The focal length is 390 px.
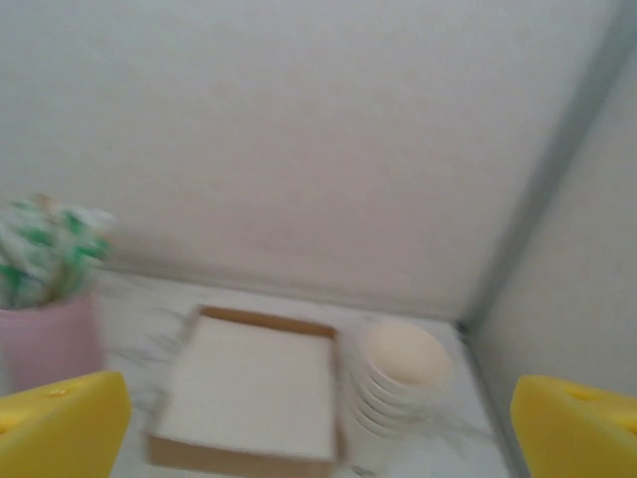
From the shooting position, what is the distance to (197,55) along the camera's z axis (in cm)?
52.2

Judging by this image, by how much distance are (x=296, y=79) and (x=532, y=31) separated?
317 mm

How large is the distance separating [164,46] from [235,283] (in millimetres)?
398

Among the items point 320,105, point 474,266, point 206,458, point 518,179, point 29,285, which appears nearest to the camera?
point 29,285

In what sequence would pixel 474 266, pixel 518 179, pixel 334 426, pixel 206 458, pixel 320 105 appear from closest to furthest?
pixel 206 458 < pixel 334 426 < pixel 320 105 < pixel 518 179 < pixel 474 266

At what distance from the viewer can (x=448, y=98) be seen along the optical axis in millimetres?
552

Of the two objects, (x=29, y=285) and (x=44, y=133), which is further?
(x=44, y=133)

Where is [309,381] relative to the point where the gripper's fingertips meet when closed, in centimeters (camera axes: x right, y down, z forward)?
(-1.3, 15.0, 42.7)

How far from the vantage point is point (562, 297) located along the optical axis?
560 millimetres

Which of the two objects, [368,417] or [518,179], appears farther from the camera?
[518,179]

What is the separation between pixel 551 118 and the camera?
0.567 m

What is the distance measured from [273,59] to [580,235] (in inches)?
19.18

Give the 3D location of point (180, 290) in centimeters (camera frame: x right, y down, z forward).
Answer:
(-24.0, 8.4, 68.1)

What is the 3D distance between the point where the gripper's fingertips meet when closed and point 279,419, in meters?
0.413

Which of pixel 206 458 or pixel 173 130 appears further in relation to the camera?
pixel 173 130

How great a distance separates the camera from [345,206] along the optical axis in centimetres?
64.6

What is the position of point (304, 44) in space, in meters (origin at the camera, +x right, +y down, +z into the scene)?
(-0.019, -0.260, 0.515)

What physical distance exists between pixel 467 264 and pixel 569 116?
28.3cm

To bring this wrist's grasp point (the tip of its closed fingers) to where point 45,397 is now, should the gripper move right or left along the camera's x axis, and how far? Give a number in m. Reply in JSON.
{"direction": "left", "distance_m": 0.054}

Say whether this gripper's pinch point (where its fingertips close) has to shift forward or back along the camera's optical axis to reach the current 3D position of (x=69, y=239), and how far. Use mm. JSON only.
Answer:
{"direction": "forward", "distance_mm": 294}

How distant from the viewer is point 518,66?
0.531 m

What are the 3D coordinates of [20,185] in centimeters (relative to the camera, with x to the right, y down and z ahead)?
(-48.1, -9.1, 62.8)

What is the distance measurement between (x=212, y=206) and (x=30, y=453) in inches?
23.76

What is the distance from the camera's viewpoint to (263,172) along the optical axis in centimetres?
61.3

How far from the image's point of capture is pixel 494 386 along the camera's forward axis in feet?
2.084

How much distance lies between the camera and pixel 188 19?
0.499 meters

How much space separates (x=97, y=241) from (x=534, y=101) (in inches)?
23.38
